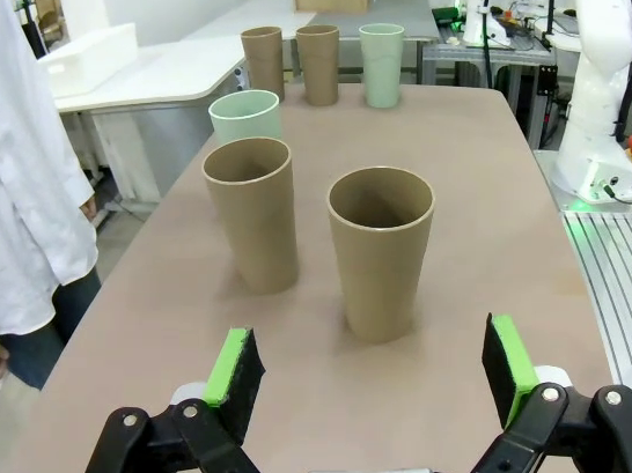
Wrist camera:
Q1. need width of the pale green cup at (382, 41)
(Unit: cm) Return JSON.
A1. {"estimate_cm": 7.4}

Q2. Set the gripper width for the brown cup at (318, 41): how wide is it? (Unit: cm) Return JSON.
A2. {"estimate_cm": 7.1}

Q3. How long is the tan cup at (251, 191) in actual size? (Unit: cm) Return JSON.
A3. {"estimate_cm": 17.1}

